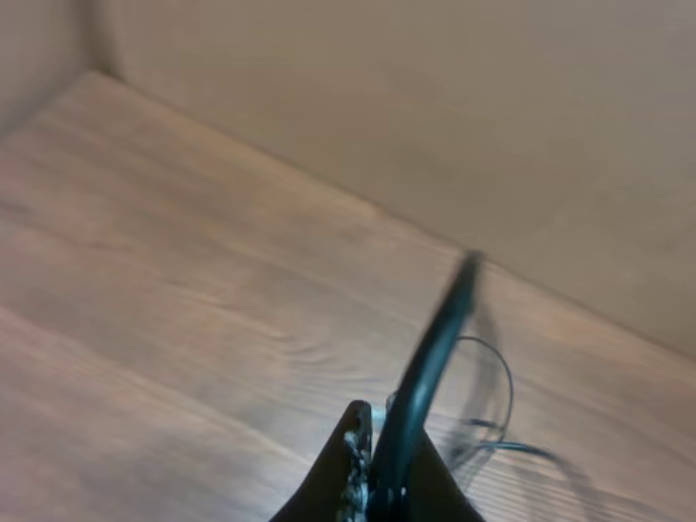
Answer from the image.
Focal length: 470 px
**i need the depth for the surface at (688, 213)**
Around 0.532 meters.

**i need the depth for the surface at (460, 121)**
Around 0.570 meters.

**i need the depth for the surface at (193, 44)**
Around 0.658 meters.

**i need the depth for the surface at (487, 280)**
Around 0.723 meters.

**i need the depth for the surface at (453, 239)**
Around 0.741 meters.

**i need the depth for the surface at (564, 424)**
Around 0.629 meters.

